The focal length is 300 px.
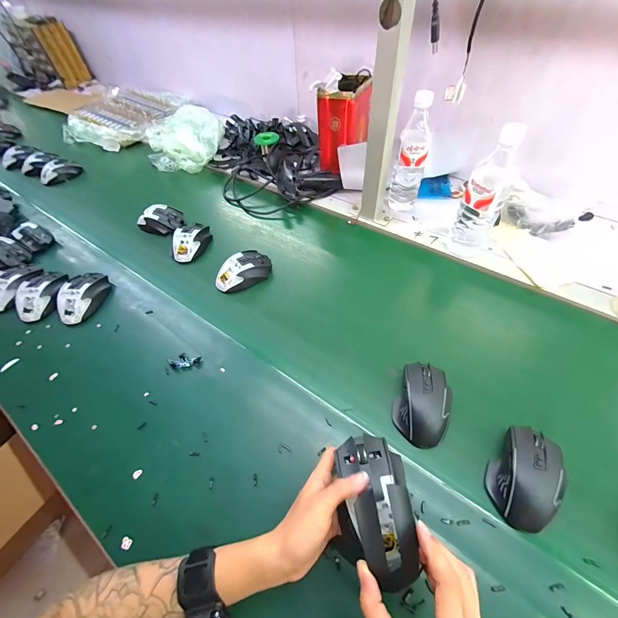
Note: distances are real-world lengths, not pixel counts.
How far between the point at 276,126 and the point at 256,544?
973mm

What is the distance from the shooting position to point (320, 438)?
40.9 cm

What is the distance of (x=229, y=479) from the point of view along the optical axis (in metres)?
0.388

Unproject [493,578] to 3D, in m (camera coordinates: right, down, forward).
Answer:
(0.195, 0.286, 0.317)

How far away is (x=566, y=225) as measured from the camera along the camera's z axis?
60.6cm

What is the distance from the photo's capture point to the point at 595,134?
2.048 feet

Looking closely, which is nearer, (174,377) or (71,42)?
(174,377)

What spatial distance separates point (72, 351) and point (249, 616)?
0.483m

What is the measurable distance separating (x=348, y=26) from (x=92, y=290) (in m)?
0.831

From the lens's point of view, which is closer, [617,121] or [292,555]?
[292,555]

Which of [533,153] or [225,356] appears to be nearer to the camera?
[225,356]

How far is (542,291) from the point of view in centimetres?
56.7

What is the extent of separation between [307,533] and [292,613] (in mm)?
124

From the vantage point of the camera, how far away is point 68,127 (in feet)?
3.425

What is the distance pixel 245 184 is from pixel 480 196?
1.874 ft

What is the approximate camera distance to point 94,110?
1.109 meters

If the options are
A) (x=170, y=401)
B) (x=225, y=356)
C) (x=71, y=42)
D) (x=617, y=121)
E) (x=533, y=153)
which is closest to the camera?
(x=170, y=401)

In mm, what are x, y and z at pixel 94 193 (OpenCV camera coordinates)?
(-642, -344, 912)

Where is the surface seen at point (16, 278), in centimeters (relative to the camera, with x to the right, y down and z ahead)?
(-57.3, -5.8, 58.8)

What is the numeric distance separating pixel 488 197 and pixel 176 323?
57.3 cm

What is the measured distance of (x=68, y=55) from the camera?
1.339 m

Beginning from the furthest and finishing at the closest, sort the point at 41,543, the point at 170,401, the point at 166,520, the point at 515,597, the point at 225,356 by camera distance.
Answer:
the point at 41,543 > the point at 225,356 > the point at 170,401 > the point at 166,520 > the point at 515,597

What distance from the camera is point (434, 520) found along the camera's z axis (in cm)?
35.0
